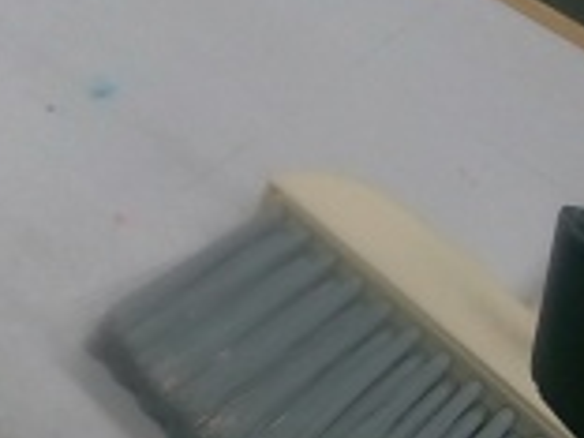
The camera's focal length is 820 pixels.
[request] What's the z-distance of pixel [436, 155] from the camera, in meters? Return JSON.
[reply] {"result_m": 0.315}
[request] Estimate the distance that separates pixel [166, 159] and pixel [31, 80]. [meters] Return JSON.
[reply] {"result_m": 0.051}
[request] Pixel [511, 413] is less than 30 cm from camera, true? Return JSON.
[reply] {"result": true}
